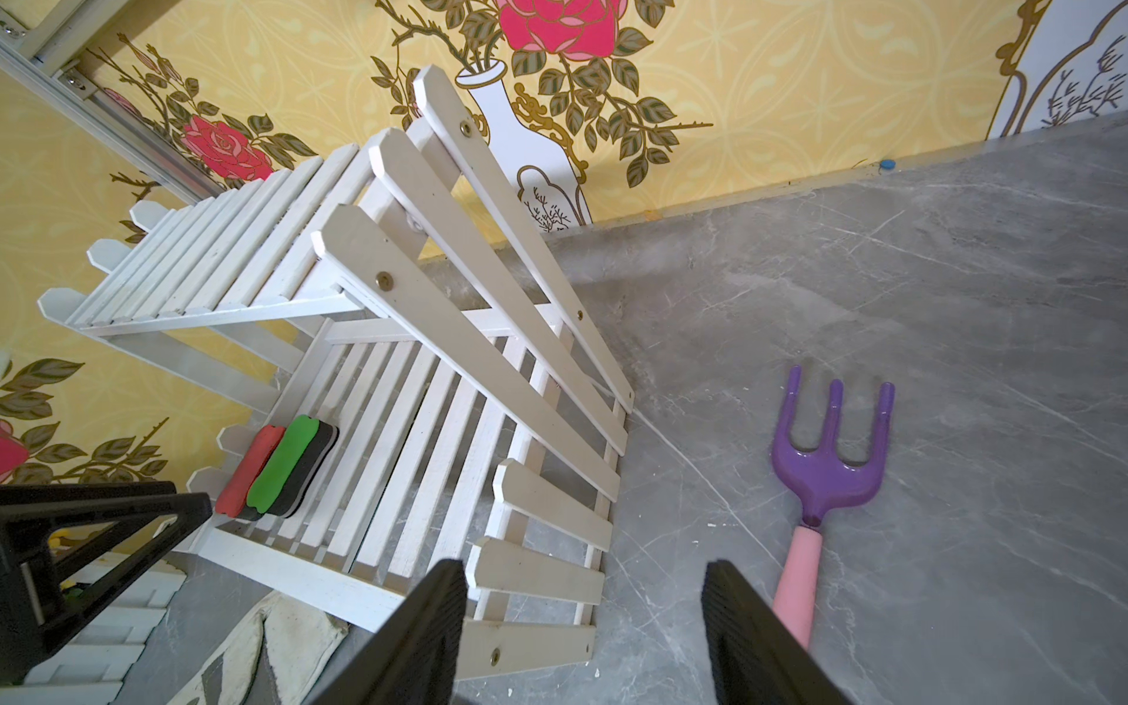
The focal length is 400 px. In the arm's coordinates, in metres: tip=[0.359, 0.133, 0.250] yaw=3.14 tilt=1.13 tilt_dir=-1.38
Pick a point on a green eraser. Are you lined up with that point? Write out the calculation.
Green eraser: at (268, 486)
Spot straight below the gripper: (710, 636)
Offset right in the picture ≈ -0.295 m
Offset up in the picture ≈ 0.086 m
Picture right, in the arm's axes = (cos(yaw), sin(yaw)) = (cos(3.14), sin(3.14)) = (-1.000, 0.002)
Picture up, in the arm's axes = (-sin(yaw), cos(yaw)) = (-0.002, -1.000)
Move = offset right × picture right + offset up × picture up = -0.295 × (-1.000, 0.002) + 0.086 × (-0.002, -1.000) = (0.295, -0.087) m
Target = tip + move = (0.359, 0.133) + (0.295, -0.087) = (0.654, 0.046) m
Distance to move = √(0.295² + (-0.087)²) = 0.308 m
Lined up (within 0.02 m)? 0.308 ≥ 0.02, so no
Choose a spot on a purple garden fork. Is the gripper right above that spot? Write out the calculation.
Purple garden fork: at (828, 483)
Spot straight below the gripper: (710, 636)
Offset right in the picture ≈ 0.101 m
Offset up in the picture ≈ 0.085 m
Picture right, in the arm's axes = (cos(yaw), sin(yaw)) = (cos(3.14), sin(3.14)) = (-1.000, 0.002)
Picture up, in the arm's axes = (-sin(yaw), cos(yaw)) = (-0.002, -1.000)
Move = offset right × picture right + offset up × picture up = 0.101 × (-1.000, 0.002) + 0.085 × (-0.002, -1.000) = (-0.101, -0.085) m
Target = tip + move = (0.359, 0.133) + (-0.101, -0.085) = (0.258, 0.048) m
Distance to move = √((-0.101)² + (-0.085)²) = 0.132 m
Lined up (within 0.02 m)? 0.132 ≥ 0.02, so no
